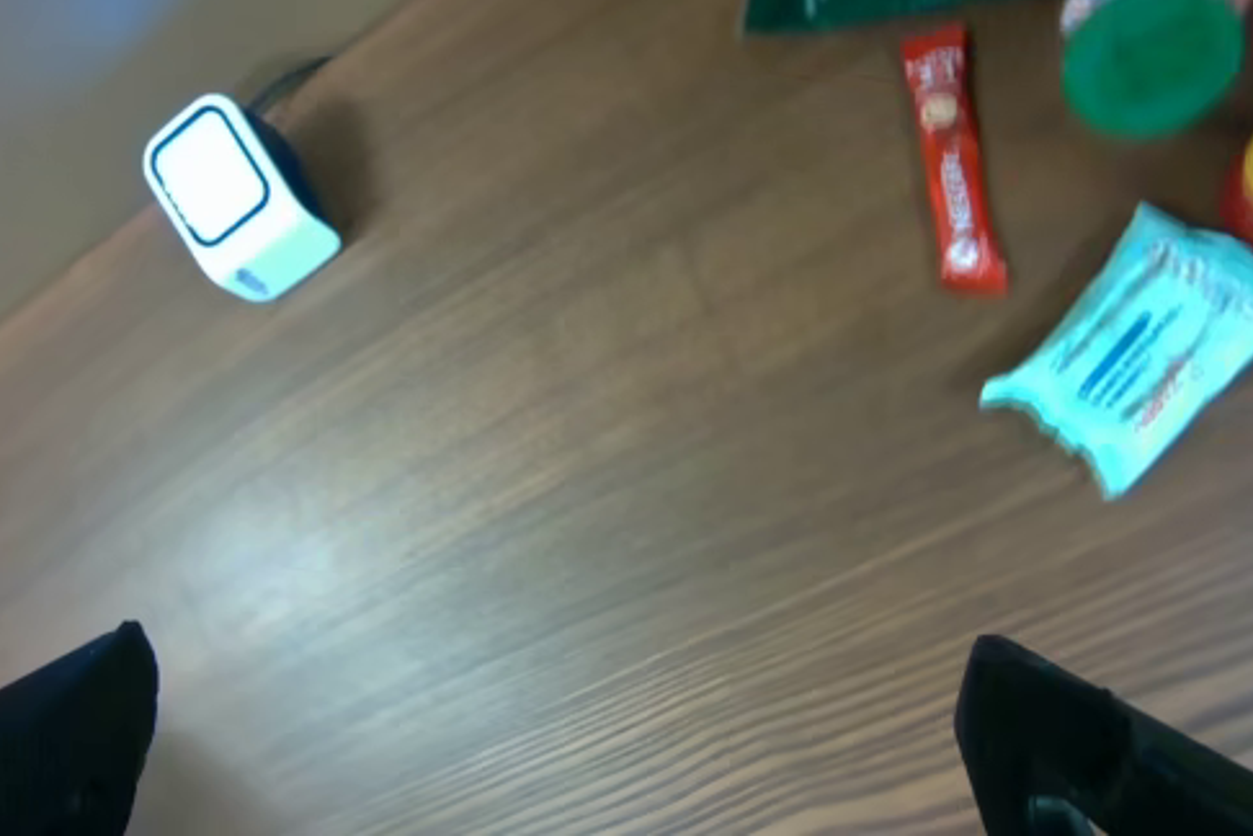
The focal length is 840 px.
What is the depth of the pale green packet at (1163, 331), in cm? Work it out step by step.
True span ≈ 12.8 cm
Opposite edges: (1065, 447), (1239, 244)
Span in pixels = √((1239 - 1065)² + (447 - 244)²) = 267 px
Distance from the camera = focal length × true span / span in pixels = 840 × 12.8 / 267 = 40.3 cm
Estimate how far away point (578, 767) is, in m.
0.492
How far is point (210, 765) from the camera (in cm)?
59.1
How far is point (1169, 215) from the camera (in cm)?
42.4
